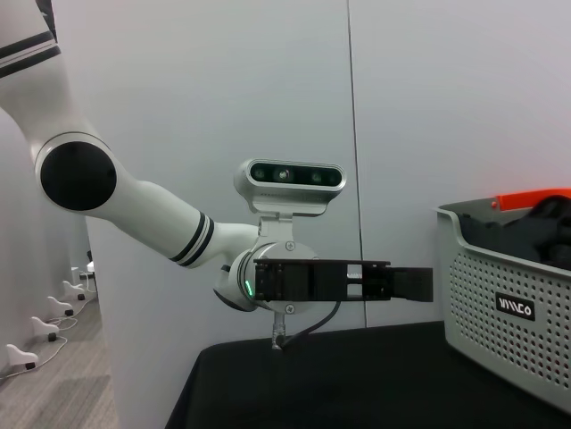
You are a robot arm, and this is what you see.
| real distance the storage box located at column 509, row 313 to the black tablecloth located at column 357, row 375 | 197 millimeters |
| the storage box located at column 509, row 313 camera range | 609 millimeters |
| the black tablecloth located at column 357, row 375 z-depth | 677 millimeters |
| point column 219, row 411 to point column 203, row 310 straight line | 232 millimeters |
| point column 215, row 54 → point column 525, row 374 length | 567 millimeters |
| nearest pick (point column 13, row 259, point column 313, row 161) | Point column 313, row 161 |
